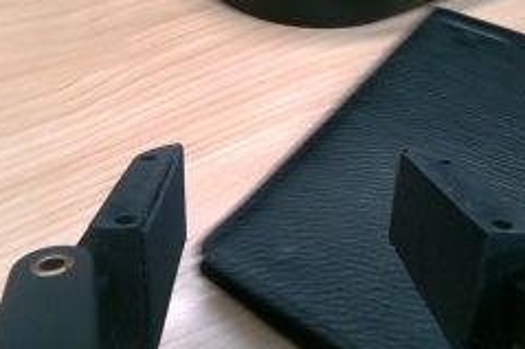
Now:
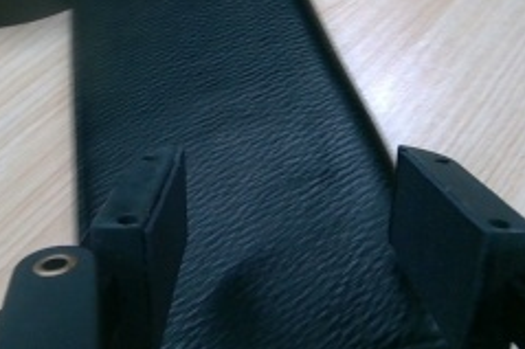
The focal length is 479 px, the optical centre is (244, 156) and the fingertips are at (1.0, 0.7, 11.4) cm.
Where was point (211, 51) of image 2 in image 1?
[486, 121]
